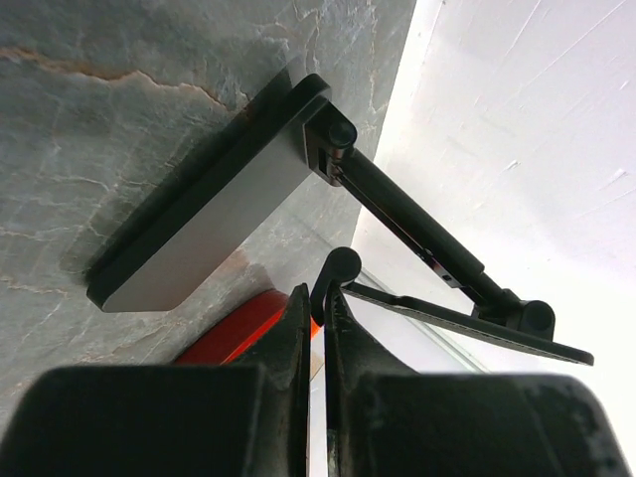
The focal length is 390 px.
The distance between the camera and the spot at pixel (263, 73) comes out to thirteen centimetres.
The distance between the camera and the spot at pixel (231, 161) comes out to fourteen centimetres.
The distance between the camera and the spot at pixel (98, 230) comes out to twelve centimetres.
